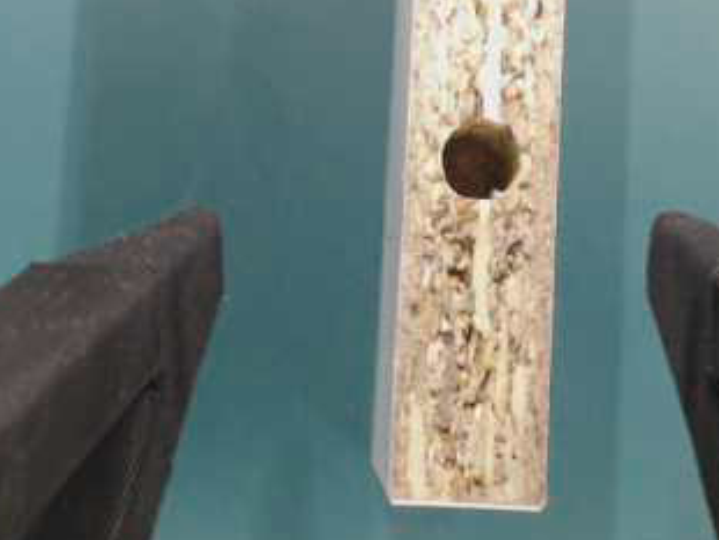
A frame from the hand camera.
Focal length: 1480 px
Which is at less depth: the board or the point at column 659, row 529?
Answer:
board
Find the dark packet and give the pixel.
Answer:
no dark packet visible
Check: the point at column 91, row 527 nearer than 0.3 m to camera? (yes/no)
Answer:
yes
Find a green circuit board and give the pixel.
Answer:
not found
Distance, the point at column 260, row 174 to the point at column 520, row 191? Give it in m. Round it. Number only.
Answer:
0.05
